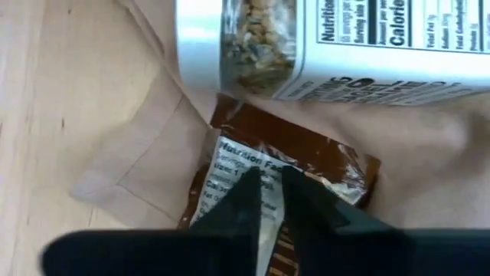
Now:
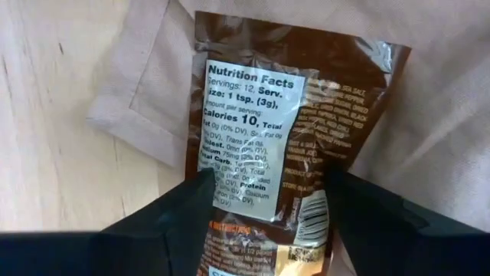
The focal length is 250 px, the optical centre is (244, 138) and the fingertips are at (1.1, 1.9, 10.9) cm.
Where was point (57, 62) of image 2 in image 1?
[55, 137]
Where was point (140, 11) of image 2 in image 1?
[151, 107]
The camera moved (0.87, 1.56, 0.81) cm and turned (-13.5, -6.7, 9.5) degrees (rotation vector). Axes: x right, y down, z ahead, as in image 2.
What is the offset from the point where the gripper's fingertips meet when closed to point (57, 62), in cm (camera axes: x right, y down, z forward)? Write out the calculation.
Match in image 1: (55, 137)
Lens distortion: small
Without the rotation = (55, 137) rotated by (13.5, 6.7, -9.5) degrees = (93, 107)
Parallax in y = 107 - 62 = 45 px
Pixels from centre = 107 - 138 = -31 px
Depth = (focal length * move down - pixels from centre * move ahead) / parallax = (250 * 1.56 - (-31) * 0.81) / 45 = (390 - (-25.11)) / 45 = 415.11 / 45 = 9.2 cm
Right of the camera = (x - centre x) * depth / focal length = (57 - 244) * 9.2 / 250 = -6.9 cm
Down from the camera = (y - centre y) * depth / focal length = (62 - 138) * 9.2 / 250 = -2.8 cm
From the fingertips = (right, down, depth) - fingertips = (-6.9, -2.8, 9.2) - (1.1, 1.9, 10.9) = (-8.0, -4.7, -1.7) cm
Between the fingers? no
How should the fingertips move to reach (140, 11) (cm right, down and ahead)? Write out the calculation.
Match in image 1: (151, 107)
Lens distortion: small
Without the rotation = (151, 107) rotated by (13.5, 6.7, -9.5) degrees = (170, 61)
Parallax in y = 61 - 11 = 50 px
Pixels from centre = 61 - 138 = -77 px
Depth = (focal length * move down - pixels from centre * move ahead) / parallax = (250 * 1.56 - (-77) * 0.81) / 50 = (390 - (-62.37)) / 50 = 452.37 / 50 = 9.0 cm
Right of the camera = (x - centre x) * depth / focal length = (140 - 244) * 9.0 / 250 = -3.7 cm
Down from the camera = (y - centre y) * depth / focal length = (11 - 138) * 9.0 / 250 = -4.6 cm
From the fingertips = (right, down, depth) - fingertips = (-3.7, -4.6, 9.0) - (1.1, 1.9, 10.9) = (-4.8, -6.5, -1.9) cm
Between the fingers? no
